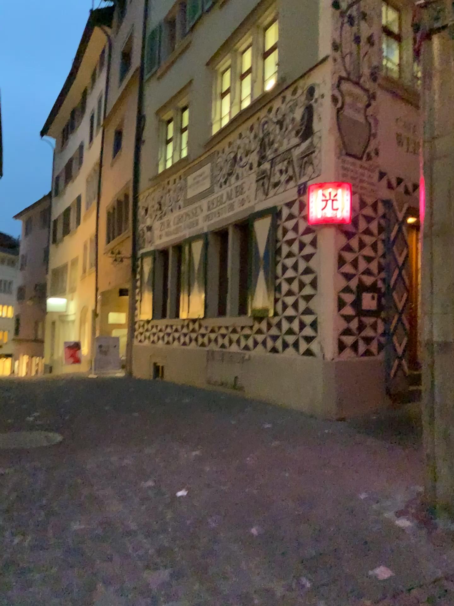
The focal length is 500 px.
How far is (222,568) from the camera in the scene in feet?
8.39

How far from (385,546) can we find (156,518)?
136 cm

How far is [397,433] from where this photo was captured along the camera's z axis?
4945mm

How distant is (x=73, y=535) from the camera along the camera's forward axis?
283cm

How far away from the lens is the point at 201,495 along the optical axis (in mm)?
3502

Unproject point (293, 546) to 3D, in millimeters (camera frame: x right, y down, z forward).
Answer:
(375, 1399, 2799)

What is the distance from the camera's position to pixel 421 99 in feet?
11.5

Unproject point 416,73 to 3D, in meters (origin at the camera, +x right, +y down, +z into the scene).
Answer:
(1.34, -1.57, 3.52)

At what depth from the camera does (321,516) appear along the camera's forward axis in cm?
318

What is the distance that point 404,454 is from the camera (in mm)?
4336

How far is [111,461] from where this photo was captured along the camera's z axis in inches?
163

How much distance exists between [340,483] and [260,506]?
0.75 m

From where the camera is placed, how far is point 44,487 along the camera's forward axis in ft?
11.5

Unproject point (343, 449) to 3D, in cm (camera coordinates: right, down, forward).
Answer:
(105, 138, 451)
